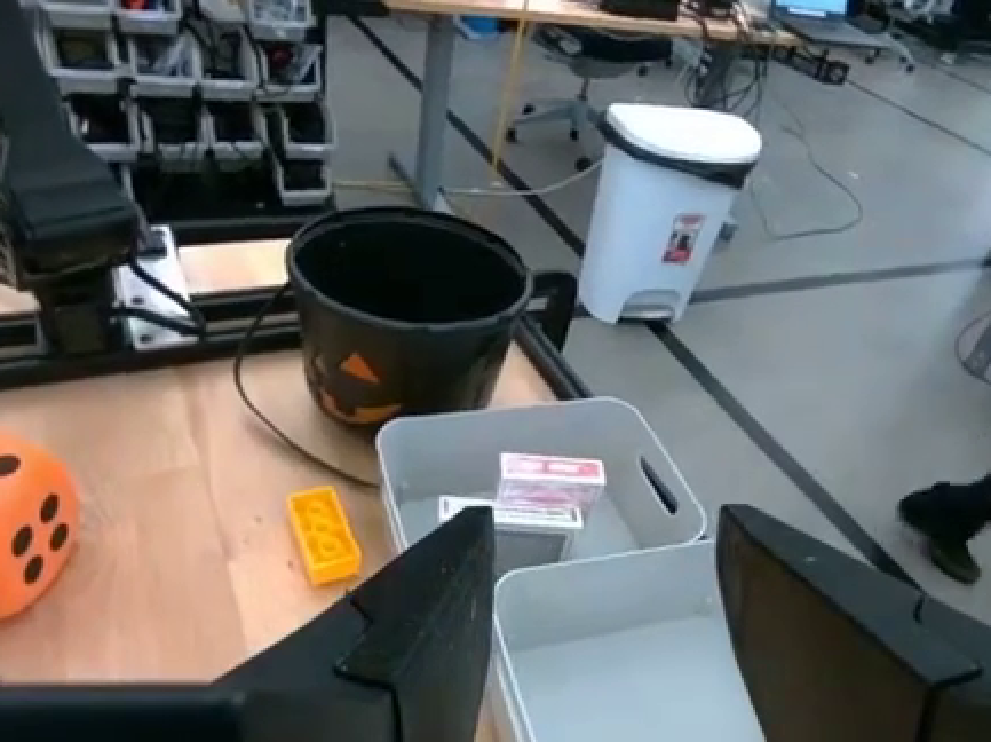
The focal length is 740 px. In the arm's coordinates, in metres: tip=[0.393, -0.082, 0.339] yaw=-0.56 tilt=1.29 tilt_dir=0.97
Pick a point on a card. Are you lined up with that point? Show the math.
Card: pixel (548, 486)
Going straight down, the gripper lands: below the image
Error right in the image ≈ 0.033 m
Error up in the image ≈ 0.264 m
Image right, in the arm's axes = (cos(yaw), sin(yaw)) = (cos(-0.56), sin(-0.56)) = (0.847, -0.531)
Image up, in the arm's axes = (-sin(yaw), cos(yaw)) = (0.531, 0.847)
Move = error right × image right + error up × image up = 0.033 × (0.847, -0.531) + 0.264 × (0.531, 0.847) = (0.168, 0.206) m
New position = tip + move = (0.393, -0.082) + (0.168, 0.206) = (0.561, 0.124) m
Distance to move = √(0.168² + 0.206²) = 0.266 m
Lined up (within 0.02 m)? 0.266 ≥ 0.02, so no
